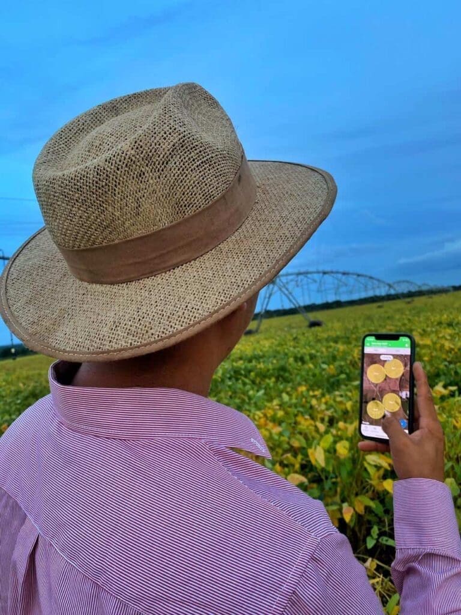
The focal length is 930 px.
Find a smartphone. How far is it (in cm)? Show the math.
Pixel: (386, 382)
Edges: (380, 441), (391, 333)
Apparent size = sqrt((391 - 380)^2 + (441 - 333)^2) = 109 px
Physical size ≈ 13.4 cm
Distance from the camera = focal length * physical size / apparent size = 930 * 13.4 / 109 = 114.3 cm
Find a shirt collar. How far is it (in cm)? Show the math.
Pixel: (149, 414)
Edges: (51, 395), (260, 434)
Apparent size = sqrt((260 - 51)^2 + (434 - 395)^2) = 213 px
Physical size ≈ 19.8 cm
Distance from the camera = focal length * physical size / apparent size = 930 * 19.8 / 213 = 86.5 cm
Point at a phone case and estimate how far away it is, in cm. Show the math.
Pixel: (410, 383)
Edges: (384, 443), (395, 333)
Apparent size = sqrt((395 - 384)^2 + (443 - 333)^2) = 111 px
Physical size ≈ 13.2 cm
Distance from the camera = focal length * physical size / apparent size = 930 * 13.2 / 111 = 110.6 cm
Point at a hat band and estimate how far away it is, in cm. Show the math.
Pixel: (167, 239)
Edges: (78, 278), (255, 199)
Apparent size = sqrt((255 - 78)^2 + (278 - 199)^2) = 194 px
Physical size ≈ 19.4 cm
Distance from the camera = focal length * physical size / apparent size = 930 * 19.4 / 194 = 93.0 cm
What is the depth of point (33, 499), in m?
0.902
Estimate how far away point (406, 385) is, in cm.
112.1
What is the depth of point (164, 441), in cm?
84.1
